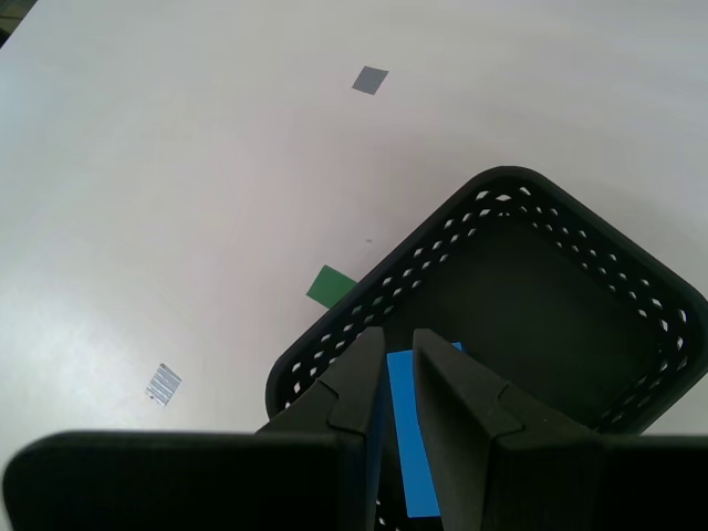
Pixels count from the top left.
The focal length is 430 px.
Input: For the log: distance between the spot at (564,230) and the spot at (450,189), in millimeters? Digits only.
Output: 87
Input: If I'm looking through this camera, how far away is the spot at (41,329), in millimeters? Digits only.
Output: 390
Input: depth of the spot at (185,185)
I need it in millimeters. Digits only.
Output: 387
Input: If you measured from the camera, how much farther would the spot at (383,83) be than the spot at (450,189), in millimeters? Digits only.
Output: 50
